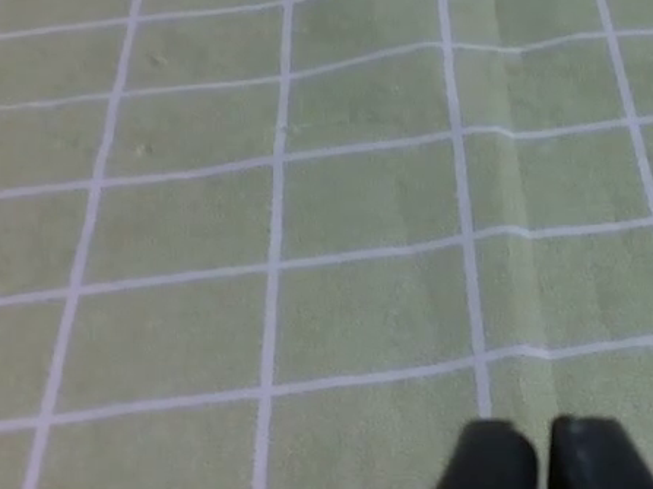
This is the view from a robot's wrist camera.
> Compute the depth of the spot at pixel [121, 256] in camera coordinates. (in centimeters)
33.3 cm
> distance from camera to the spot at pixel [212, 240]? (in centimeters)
33.2 cm
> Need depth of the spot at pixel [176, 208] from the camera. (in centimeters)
34.2 cm
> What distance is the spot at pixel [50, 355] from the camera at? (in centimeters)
31.2 cm
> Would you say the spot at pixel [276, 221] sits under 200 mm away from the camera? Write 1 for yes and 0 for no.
0
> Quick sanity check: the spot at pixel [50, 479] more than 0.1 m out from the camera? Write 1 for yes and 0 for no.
1
